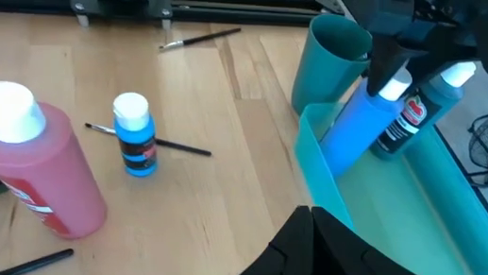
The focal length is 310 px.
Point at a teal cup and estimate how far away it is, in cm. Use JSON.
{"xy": [334, 61], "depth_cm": 34.1}
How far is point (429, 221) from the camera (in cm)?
41.2
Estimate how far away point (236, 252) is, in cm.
31.9
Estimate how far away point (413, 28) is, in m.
0.231
